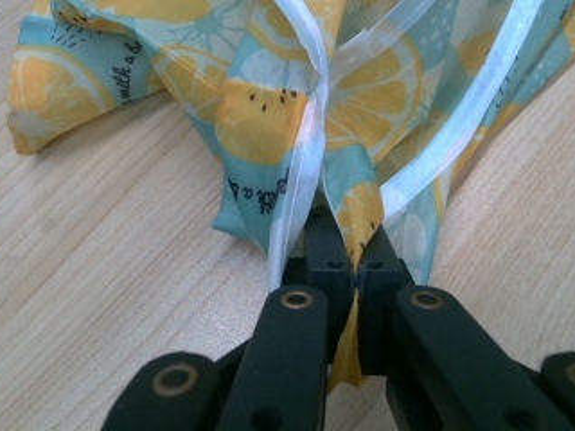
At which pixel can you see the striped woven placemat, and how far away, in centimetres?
This photo doesn't show any striped woven placemat.
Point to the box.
I'd need a view that shows the box, and this one doesn't.
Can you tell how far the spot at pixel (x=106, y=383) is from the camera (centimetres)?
Around 11.5cm.
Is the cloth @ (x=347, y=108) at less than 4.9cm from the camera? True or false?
false
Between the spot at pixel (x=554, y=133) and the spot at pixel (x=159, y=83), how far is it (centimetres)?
Estimated: 13.7cm.
